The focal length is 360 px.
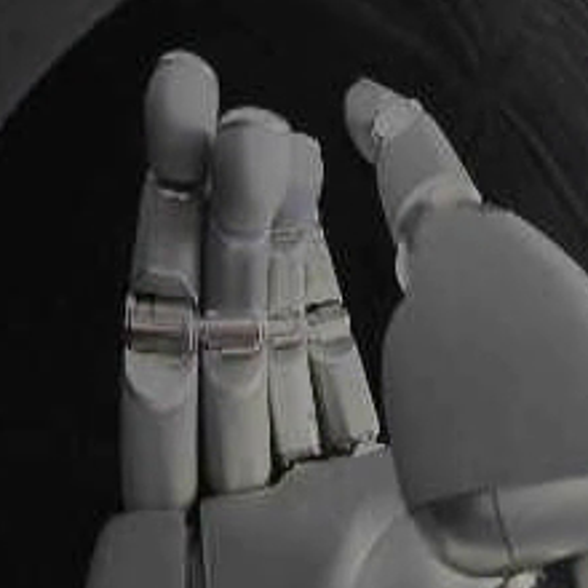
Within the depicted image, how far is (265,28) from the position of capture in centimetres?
73.5

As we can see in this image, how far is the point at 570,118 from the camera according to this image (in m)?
1.08

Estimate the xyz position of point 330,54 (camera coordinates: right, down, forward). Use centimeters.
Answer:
(7.0, -45.1, 77.6)

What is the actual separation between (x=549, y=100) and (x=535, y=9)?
0.39 metres

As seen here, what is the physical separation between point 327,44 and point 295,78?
4.83 inches

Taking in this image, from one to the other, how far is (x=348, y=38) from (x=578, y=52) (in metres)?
1.30

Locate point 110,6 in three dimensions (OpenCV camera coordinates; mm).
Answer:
(-137, -152, 208)

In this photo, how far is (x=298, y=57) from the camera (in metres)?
0.75

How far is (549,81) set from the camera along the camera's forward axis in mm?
1050

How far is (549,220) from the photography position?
3.180 ft

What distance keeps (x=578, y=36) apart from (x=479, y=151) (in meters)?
1.10

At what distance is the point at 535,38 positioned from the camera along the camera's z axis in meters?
1.05

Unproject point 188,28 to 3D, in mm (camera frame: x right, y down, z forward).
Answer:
(-247, -439, 682)

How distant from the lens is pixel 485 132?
909 mm

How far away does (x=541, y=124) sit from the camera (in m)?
1.00

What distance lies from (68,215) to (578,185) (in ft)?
5.02

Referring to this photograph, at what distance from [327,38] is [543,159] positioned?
2.685 ft

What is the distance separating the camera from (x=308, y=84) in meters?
0.76
